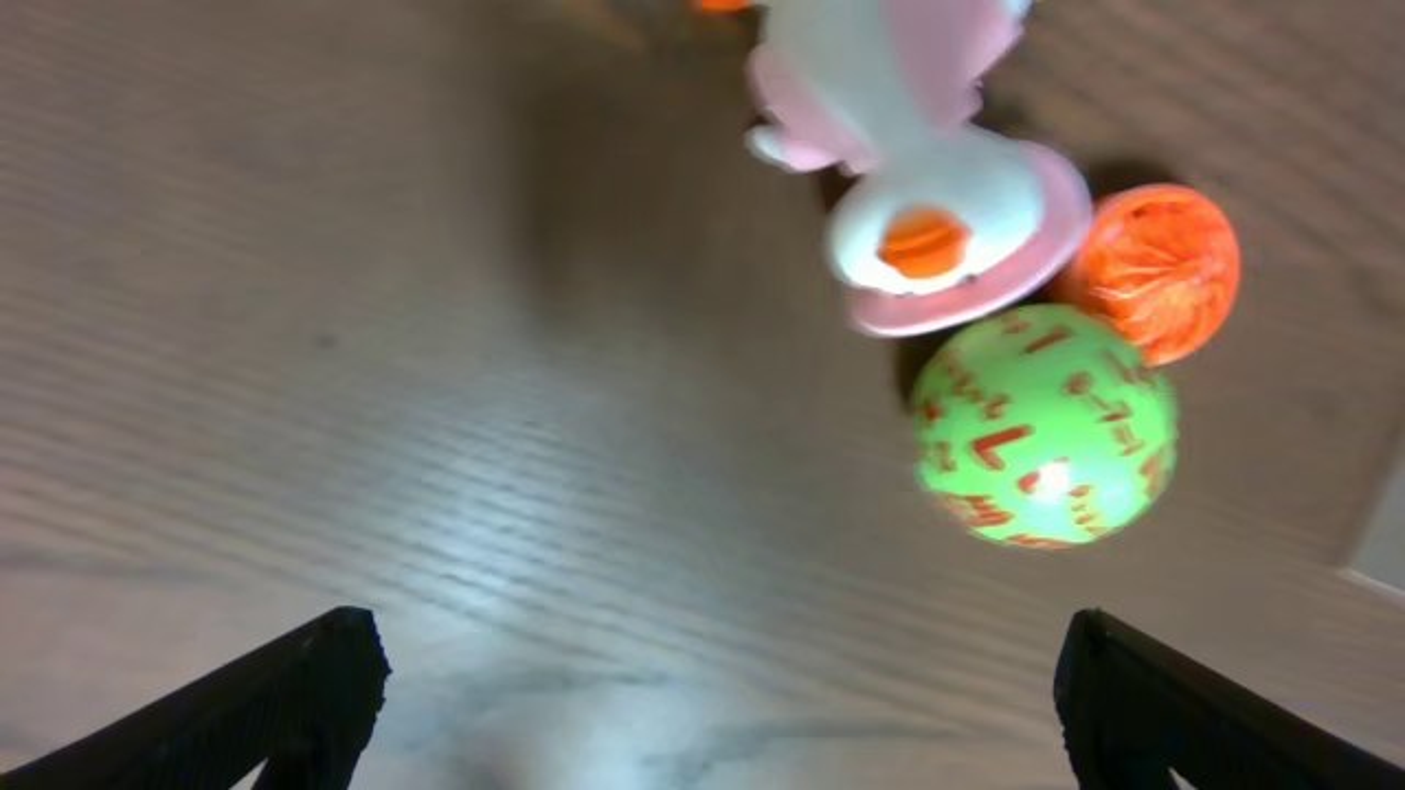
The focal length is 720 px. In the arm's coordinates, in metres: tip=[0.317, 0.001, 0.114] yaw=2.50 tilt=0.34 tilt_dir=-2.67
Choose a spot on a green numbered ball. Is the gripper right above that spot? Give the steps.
Green numbered ball: pixel (1046, 409)
Where the gripper would land: (640, 445)
Error right in the image ≈ 0.089 m
Error up in the image ≈ 0.021 m
Image right, in the arm's axes = (cos(yaw), sin(yaw)) = (cos(2.50), sin(2.50)) = (-0.801, 0.598)
Image up, in the arm's axes = (-sin(yaw), cos(yaw)) = (-0.598, -0.801)
Move = error right · image right + error up · image up = 0.089 · (-0.801, 0.598) + 0.021 · (-0.598, -0.801) = (-0.084, 0.036) m
Target = tip + move = (0.317, 0.001) + (-0.084, 0.036) = (0.233, 0.037) m
Length of the move = √((-0.084)² + 0.036²) = 0.091 m
Lined up (within 0.02 m)? 0.091 ≥ 0.02, so no
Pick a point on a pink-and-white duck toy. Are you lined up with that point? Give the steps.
Pink-and-white duck toy: pixel (958, 222)
Where the gripper would land: (640, 445)
Error right in the image ≈ 0.070 m
Error up in the image ≈ 0.063 m
Image right, in the arm's axes = (cos(yaw), sin(yaw)) = (cos(2.50), sin(2.50)) = (-0.801, 0.598)
Image up, in the arm's axes = (-sin(yaw), cos(yaw)) = (-0.598, -0.801)
Move = error right · image right + error up · image up = 0.070 · (-0.801, 0.598) + 0.063 · (-0.598, -0.801) = (-0.094, -0.009) m
Target = tip + move = (0.317, 0.001) + (-0.094, -0.009) = (0.223, -0.008) m
Length of the move = √((-0.094)² + (-0.009)²) = 0.094 m
Lined up (within 0.02 m)? 0.094 ≥ 0.02, so no
